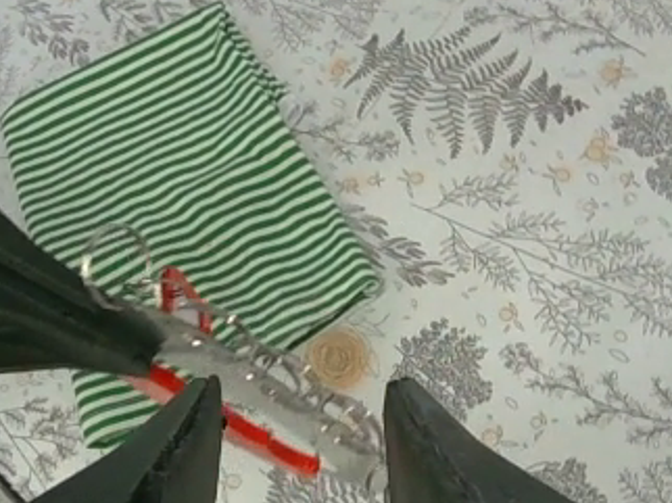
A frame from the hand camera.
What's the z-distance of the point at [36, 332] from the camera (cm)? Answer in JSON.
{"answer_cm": 22.8}
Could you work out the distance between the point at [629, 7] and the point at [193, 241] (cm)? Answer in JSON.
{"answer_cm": 32.3}
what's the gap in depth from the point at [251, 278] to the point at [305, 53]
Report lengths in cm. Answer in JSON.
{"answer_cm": 8.6}
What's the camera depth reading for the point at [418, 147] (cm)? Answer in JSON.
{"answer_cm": 52.9}
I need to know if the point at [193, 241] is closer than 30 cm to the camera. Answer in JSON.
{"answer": false}
